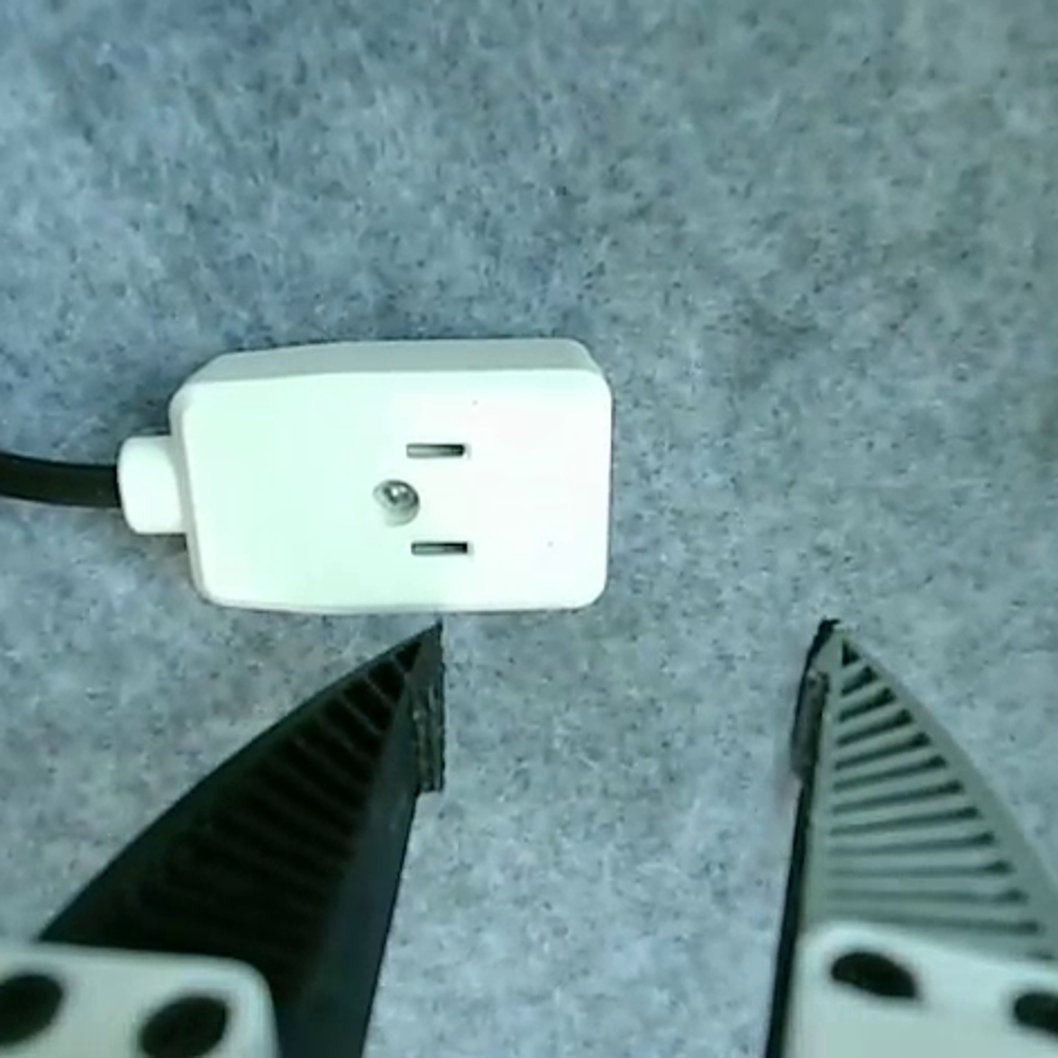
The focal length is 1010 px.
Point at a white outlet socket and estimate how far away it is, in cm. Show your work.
Position in the image: (387, 477)
Endpoints: (120, 480), (609, 473)
Size in pixels = √((609 − 120)² + (480 − 473)²) = 489 px
Actual size ≈ 5.7 cm
Depth = focal length × actual size / size in pixels = 1010 × 5.7 / 489 = 11.8 cm
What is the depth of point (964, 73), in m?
0.122
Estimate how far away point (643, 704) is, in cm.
15.0
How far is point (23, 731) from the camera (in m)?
0.146
